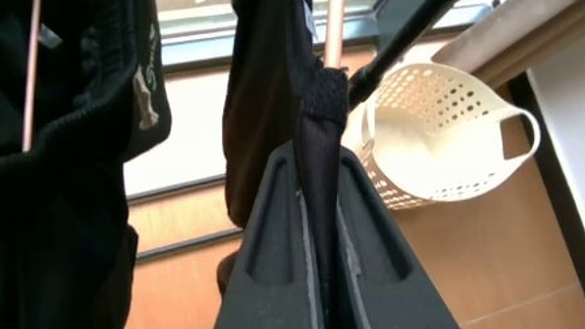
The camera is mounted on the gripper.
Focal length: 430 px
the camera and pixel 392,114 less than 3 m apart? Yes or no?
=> yes
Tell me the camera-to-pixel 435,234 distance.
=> Relative to the camera, pixel 435,234 sits at a depth of 1.35 m.
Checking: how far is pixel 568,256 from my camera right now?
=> The distance between the lens and pixel 568,256 is 1.43 m.
